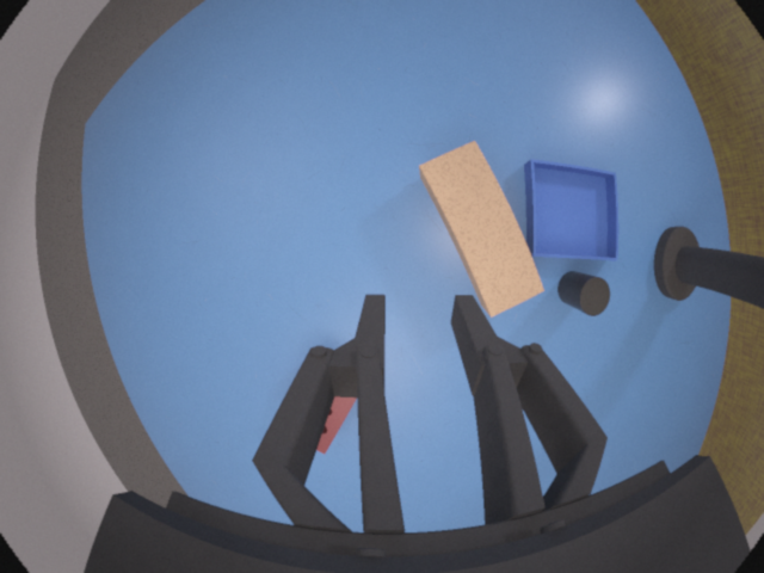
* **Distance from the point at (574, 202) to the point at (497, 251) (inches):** 4.7
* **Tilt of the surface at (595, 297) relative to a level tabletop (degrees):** 0
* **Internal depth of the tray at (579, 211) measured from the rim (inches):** 0.7
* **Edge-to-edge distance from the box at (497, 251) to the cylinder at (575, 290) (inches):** 1.4
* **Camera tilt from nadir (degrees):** 13
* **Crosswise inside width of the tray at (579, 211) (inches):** 3.3
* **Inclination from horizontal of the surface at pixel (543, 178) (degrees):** 0
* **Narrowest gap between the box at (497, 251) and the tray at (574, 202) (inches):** 0.4
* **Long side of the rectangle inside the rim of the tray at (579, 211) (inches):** 3.8
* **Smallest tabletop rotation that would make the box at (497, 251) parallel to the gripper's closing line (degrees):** 63
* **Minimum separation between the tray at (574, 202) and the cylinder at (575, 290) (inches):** 0.5
